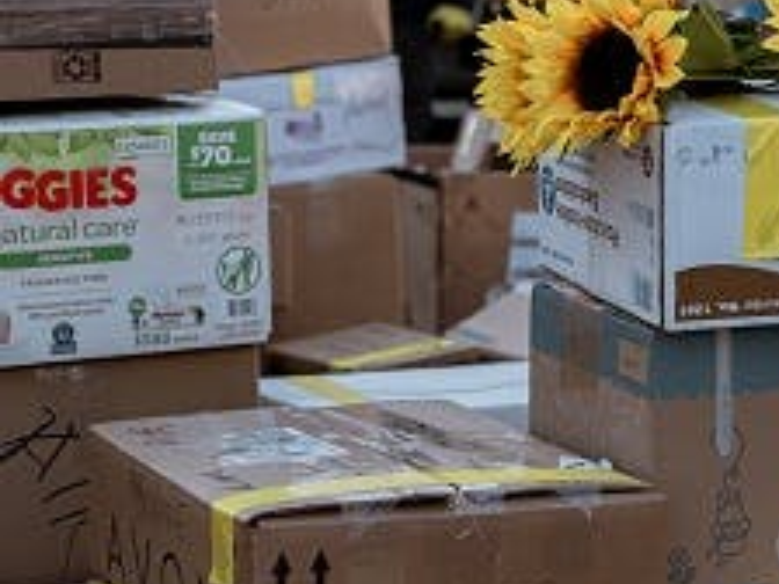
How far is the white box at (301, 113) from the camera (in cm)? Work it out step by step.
Edge pixels: (220, 94), (399, 67)
Physical size: about 36.1 cm
Size in the image = sqrt((399 - 220)^2 + (94 - 67)^2) = 181 px
Focal length: about 2820 px
Depth = focal length * physical size / size in the image = 2820 * 36.1 / 181 = 562.4 cm
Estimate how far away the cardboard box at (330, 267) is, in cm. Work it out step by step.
Edge pixels: (337, 177), (337, 330)
Physical size: about 30.0 cm
Size in the image = 330 - 177 = 153 px
Depth = focal length * physical size / size in the image = 2820 * 30.0 / 153 = 552.9 cm
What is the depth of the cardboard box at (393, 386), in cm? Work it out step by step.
Edge pixels: (260, 395), (528, 395)
Physical size: about 35.0 cm
Size in the image = 528 - 260 = 268 px
Depth = focal length * physical size / size in the image = 2820 * 35.0 / 268 = 368.3 cm
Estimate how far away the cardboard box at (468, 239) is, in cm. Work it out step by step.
Edge pixels: (440, 149), (440, 331)
Physical size: about 39.1 cm
Size in the image = 331 - 149 = 182 px
Depth = focal length * physical size / size in the image = 2820 * 39.1 / 182 = 605.8 cm
